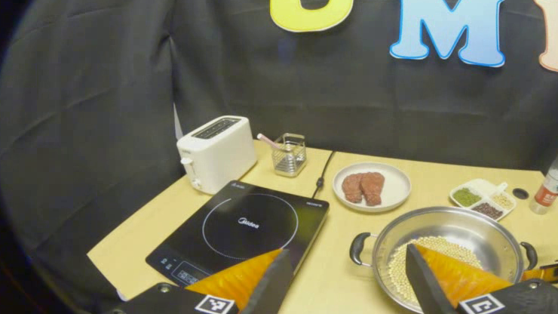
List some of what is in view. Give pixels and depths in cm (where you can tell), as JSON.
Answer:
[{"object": "induction cooktop", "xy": [240, 231]}, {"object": "pot", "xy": [494, 241], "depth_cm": 24.9}]

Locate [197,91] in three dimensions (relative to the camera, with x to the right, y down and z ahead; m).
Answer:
(-0.303, -0.246, 0.797)

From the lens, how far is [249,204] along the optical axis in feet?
1.51

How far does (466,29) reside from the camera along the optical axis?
13.75 inches

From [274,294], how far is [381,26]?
58.8 cm

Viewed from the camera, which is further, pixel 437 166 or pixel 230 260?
pixel 437 166

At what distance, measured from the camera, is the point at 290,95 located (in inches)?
25.43

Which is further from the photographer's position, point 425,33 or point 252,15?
point 252,15

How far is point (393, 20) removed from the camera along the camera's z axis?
0.42 metres

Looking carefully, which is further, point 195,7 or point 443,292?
point 195,7

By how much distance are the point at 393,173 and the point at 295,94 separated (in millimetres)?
352

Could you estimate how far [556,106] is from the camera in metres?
0.30

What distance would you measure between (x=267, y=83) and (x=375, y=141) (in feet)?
1.16

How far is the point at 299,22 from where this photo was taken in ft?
1.71

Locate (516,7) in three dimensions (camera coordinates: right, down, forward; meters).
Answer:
(0.526, -0.408, 0.242)

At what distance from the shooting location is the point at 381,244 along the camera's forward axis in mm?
303

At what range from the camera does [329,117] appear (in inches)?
24.72

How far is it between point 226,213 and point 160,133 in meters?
0.60
